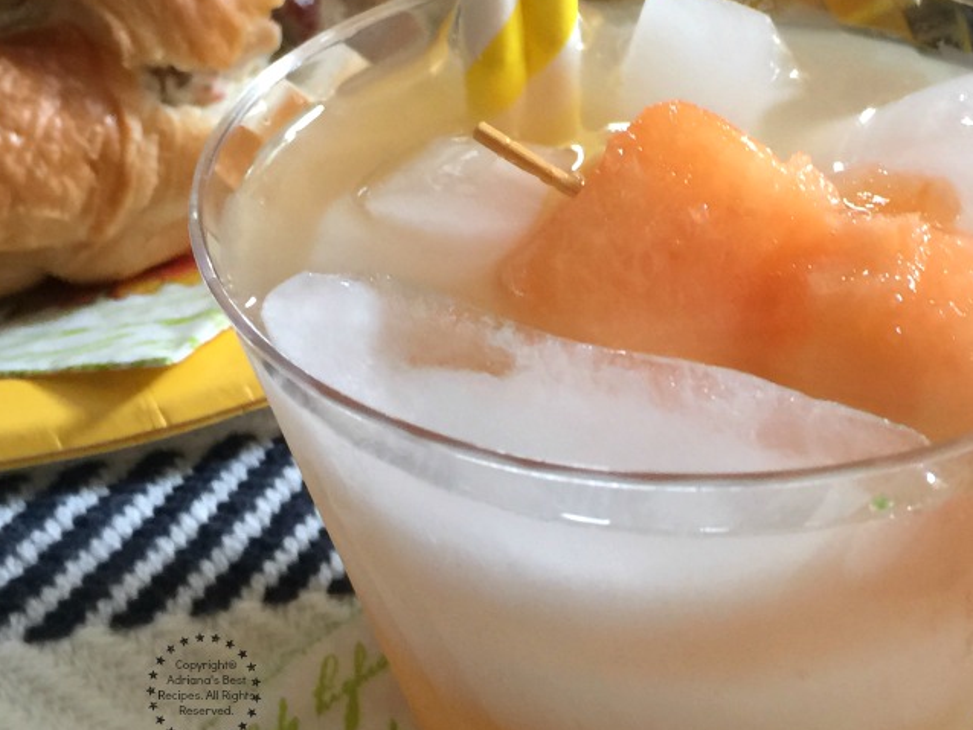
Query: How far is the orange agua fresca drink near column 705, row 395 from where the picture was taken? Give it in centimetres. Round it. Return JSON.
Result: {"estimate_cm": 21}
Query: How much is the distance from pixel column 372, row 701 to the ice cube near column 557, row 389? Give it in centimetres. Round it. Return JSON.
Result: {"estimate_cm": 6}
Query: Guess how far the melon piece near column 793, row 281 is from the lens. Give it in centimetres. Round it. Return JSON.
Result: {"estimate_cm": 22}
Query: Depth estimate for the clear glass tumbler near column 705, row 589, please. Give it in centimetres. Round it. Return JSON.
Result: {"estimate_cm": 20}
Query: what is distance of the ice cube near column 557, row 389 to the camera
Give it in centimetres. Round it. Return JSON.
Result: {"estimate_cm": 21}
Query: Next, the distance between the melon piece near column 793, row 281 and the clear glass tumbler near column 705, row 589. Give it in centimetres. Round it. Return JSON.
Result: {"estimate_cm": 3}
Query: If you stretched a string from pixel column 709, row 645 straight to the orange agua fresca drink near column 705, row 395, how long would it be? Give it in centimetres. Round it. Return JSON.
Result: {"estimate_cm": 2}
Query: So how far away from us is pixel column 590, row 558 in this picture? Give it in centimetres. Round it. Return JSON.
Result: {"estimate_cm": 20}
